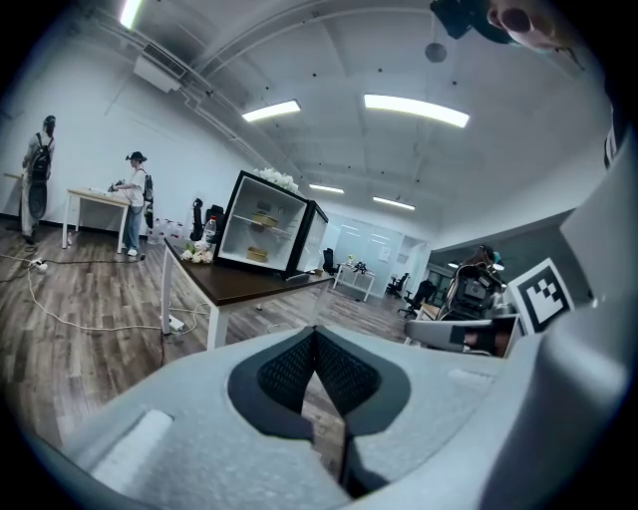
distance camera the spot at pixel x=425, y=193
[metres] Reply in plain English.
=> The spot at pixel x=425, y=193 lies at roughly 4.068 m from the camera.
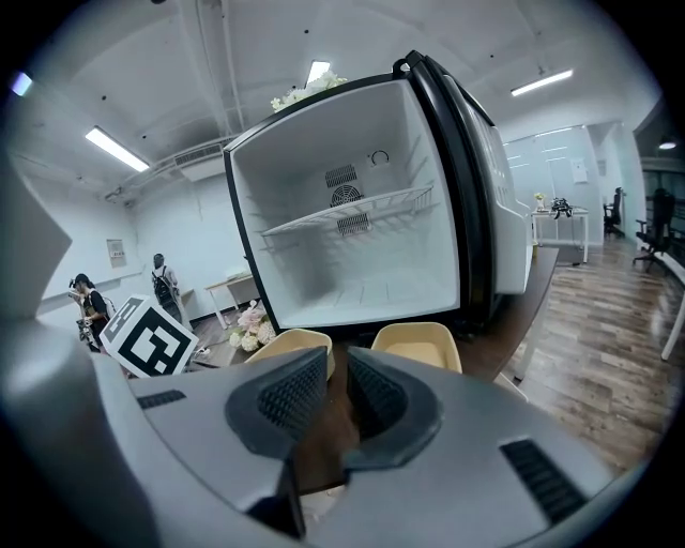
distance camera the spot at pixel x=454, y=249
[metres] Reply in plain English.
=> The spot at pixel x=454, y=249 lies at roughly 0.232 m from the camera.
